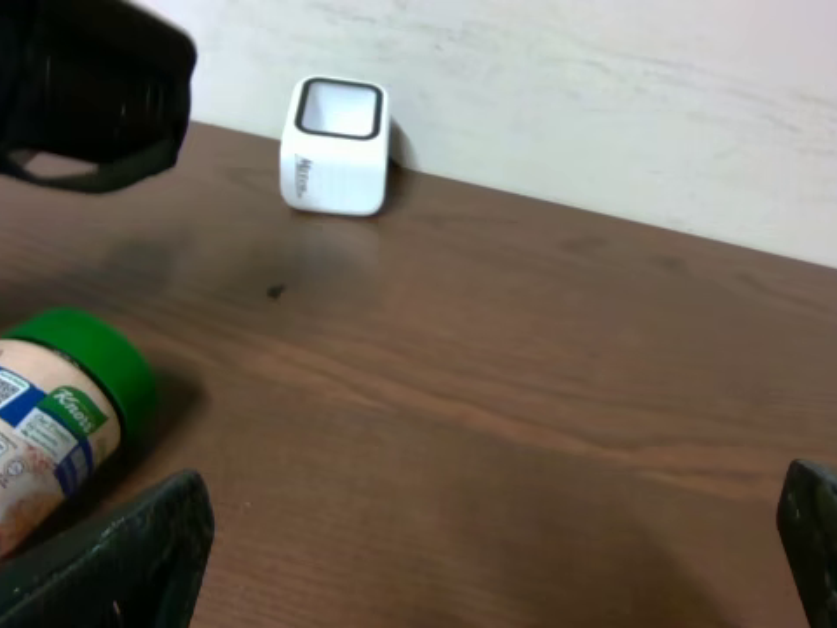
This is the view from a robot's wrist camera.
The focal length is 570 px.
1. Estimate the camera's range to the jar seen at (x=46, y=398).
Estimated at 8.3 in.
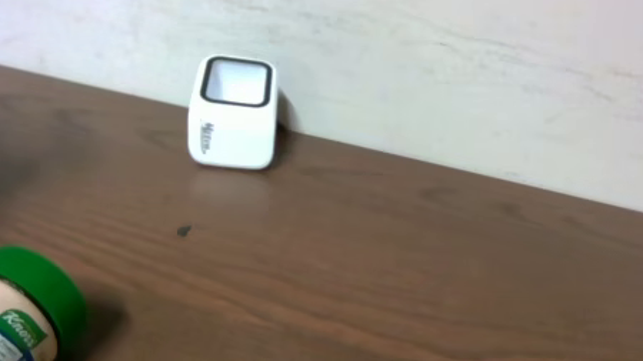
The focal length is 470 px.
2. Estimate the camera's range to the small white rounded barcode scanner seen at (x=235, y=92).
Estimated at 19.4 in.
